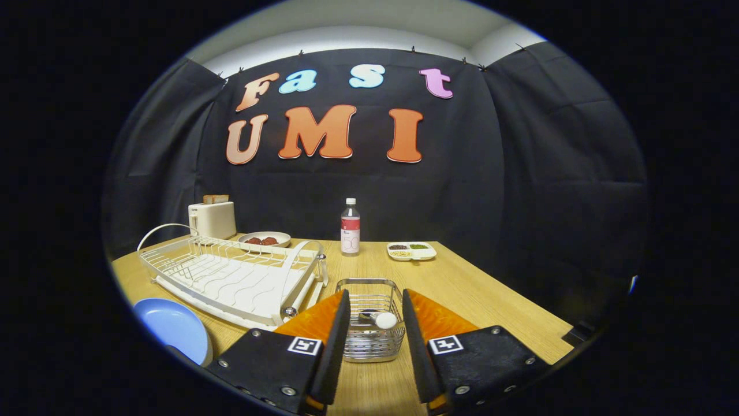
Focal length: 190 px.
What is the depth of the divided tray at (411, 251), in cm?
58.9
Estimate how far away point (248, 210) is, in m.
0.771
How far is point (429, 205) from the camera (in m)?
0.793
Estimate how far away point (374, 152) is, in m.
0.754
